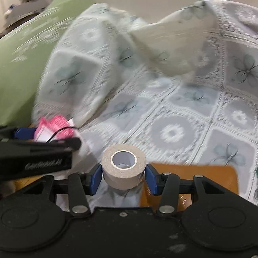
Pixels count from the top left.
Q: Could you tell me how far apart the flat brown board located at 217,175 and the spot at pixel 58,113 really are?
[A] 313mm
[B] 1239mm
[C] 622mm
A: [A]
Q: Could you tell me how far apart the spot at pixel 99,110 and the spot at pixel 65,33 really are?
[A] 122mm
[B] 210mm
A: [B]
Q: Could you tell me how far apart the spot at pixel 151,34 and the spot at pixel 41,63 really are?
[A] 449mm
[B] 777mm
[C] 259mm
A: [C]
Q: Could you tell me how far apart the spot at pixel 143,62 and the spot at pixel 33,139 really are?
[A] 341mm
[B] 683mm
[C] 2747mm
[D] 1370mm
A: [A]
Q: From where this photo was taken, how far away is the spot at pixel 58,113?
[A] 147mm
[B] 285mm
[C] 553mm
[D] 75mm
A: [B]
Q: what is distance of the flat brown board located at 217,175 to the camera
[A] 90mm
[B] 186mm
[C] 796mm
[D] 385mm
A: [B]
Q: Need depth of the spot at pixel 65,33 from the camera.
[A] 138mm
[B] 271mm
[C] 71mm
[D] 36mm
A: [B]
